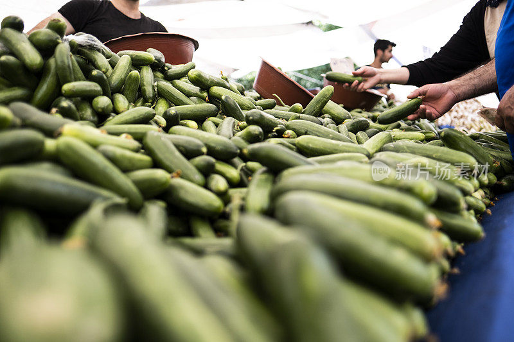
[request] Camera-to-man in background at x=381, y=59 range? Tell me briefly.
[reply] It's roughly 3.58 meters from the lens.
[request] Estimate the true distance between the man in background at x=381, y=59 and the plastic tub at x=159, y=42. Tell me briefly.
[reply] About 2.49 meters.
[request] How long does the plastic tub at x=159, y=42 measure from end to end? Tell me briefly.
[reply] 0.41 meters.
